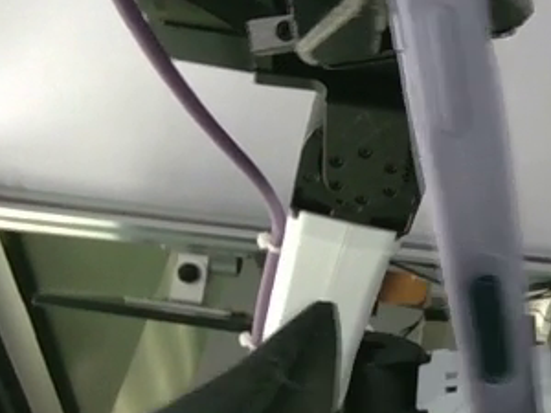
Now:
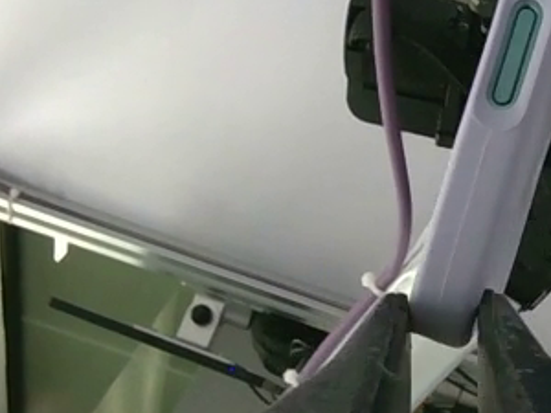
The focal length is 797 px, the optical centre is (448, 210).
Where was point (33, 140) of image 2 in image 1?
out of view
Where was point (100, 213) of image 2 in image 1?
[64, 197]
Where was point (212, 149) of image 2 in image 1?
[154, 112]
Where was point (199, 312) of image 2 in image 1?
[185, 271]
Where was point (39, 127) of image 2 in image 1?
out of view
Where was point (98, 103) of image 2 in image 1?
[27, 90]
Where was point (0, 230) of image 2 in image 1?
out of view
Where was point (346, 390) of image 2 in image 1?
on the gripper
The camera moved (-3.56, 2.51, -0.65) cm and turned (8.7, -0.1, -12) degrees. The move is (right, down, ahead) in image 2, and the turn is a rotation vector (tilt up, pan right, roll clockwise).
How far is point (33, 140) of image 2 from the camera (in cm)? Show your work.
Match in image 1: out of view, so can't triangulate
Depth ≈ 81.7 cm
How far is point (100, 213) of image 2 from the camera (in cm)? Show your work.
Match in image 1: (64, 197)
Lens distortion: small
With the camera's turn undone = (64, 197) rotated by (-8.7, 0.1, 12) degrees = (64, 238)
Disparity in x = 64 − 100 = -36 px
Pixels from centre = 64 − 448 = -384 px
Depth = (focal length × move right − pixels from centre × move ahead) / disparity = (797 × (-3.56) − (-384) × (-0.65)) / (-36) = (-2837.32 − 249.6) / (-36) = -3086.92 / (-36) = 85.7 cm
